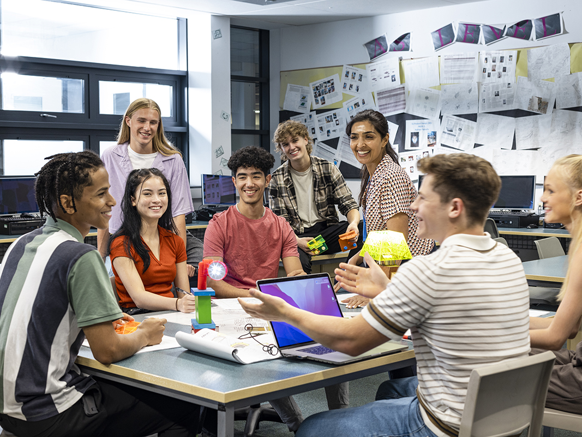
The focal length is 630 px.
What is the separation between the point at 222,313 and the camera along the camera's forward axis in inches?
89.6

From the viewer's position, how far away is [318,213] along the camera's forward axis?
3.97m

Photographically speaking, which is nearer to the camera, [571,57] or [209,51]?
[571,57]

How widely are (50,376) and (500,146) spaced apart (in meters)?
5.22

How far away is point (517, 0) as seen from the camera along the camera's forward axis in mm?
5762

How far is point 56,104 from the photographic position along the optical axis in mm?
6013

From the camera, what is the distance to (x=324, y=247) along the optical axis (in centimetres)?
344

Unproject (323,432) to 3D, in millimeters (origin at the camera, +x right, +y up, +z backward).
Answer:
(79, -522, -1541)

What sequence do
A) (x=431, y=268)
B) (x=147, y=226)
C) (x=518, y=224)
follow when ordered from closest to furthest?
1. (x=431, y=268)
2. (x=147, y=226)
3. (x=518, y=224)

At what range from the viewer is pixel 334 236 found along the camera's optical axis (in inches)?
155

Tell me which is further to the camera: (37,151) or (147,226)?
(37,151)

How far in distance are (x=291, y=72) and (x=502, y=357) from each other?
248 inches

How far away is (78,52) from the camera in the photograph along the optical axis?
6.16m

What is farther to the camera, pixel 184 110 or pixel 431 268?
pixel 184 110

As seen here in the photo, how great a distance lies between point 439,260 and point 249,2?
528 cm

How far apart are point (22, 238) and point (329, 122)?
18.5 feet

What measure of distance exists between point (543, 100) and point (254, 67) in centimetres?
329

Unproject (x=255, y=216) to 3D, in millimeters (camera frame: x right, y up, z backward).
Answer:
(-162, 11, -2892)

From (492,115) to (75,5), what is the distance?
4166mm

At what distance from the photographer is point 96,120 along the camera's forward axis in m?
6.26

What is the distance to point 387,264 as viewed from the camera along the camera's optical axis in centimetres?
218

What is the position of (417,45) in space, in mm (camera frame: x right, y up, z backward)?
(1285, 1752, -6387)

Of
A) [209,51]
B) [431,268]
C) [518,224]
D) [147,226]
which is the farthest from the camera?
[209,51]
